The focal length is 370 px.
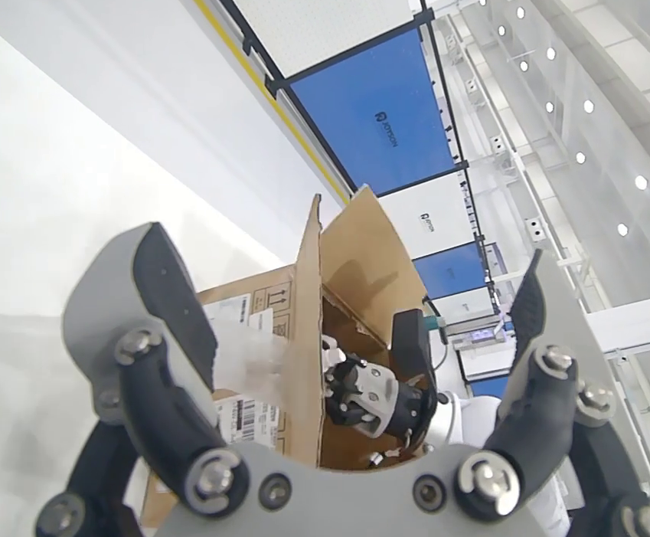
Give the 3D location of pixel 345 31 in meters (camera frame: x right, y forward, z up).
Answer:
(0.121, 2.122, 1.469)

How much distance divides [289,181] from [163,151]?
108.3cm

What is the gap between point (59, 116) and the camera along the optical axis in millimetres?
367

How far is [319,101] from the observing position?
257.3 centimetres

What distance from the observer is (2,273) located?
11.66 inches

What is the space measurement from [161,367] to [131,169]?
1.429 ft

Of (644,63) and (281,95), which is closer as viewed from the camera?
(281,95)

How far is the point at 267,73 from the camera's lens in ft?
7.933

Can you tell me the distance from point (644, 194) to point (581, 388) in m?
6.960

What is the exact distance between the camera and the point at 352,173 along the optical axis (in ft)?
10.635

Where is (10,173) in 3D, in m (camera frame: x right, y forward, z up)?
(-0.271, 0.315, 0.081)

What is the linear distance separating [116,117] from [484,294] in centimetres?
512.3

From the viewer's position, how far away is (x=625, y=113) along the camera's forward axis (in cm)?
499.9

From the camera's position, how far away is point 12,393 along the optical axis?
28.7 cm

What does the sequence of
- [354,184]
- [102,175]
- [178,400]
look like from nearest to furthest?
[178,400] → [102,175] → [354,184]

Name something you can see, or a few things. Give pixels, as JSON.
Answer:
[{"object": "box", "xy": [347, 260]}]

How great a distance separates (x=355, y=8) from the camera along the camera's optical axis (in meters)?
1.998

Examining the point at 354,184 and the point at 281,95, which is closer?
the point at 281,95
